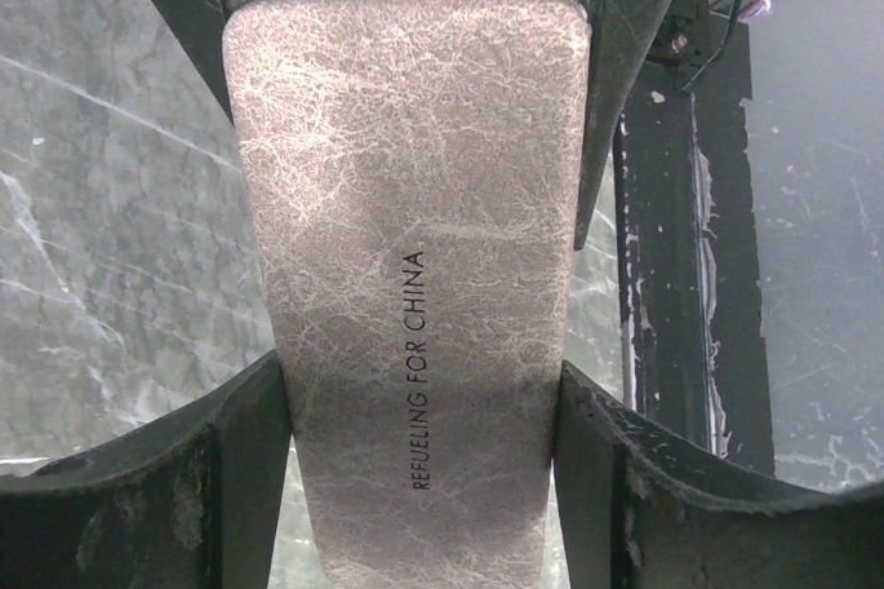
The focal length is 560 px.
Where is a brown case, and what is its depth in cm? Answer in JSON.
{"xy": [407, 94], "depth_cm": 9.6}
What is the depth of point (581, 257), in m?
0.378
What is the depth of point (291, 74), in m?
0.097
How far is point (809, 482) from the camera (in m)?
0.410
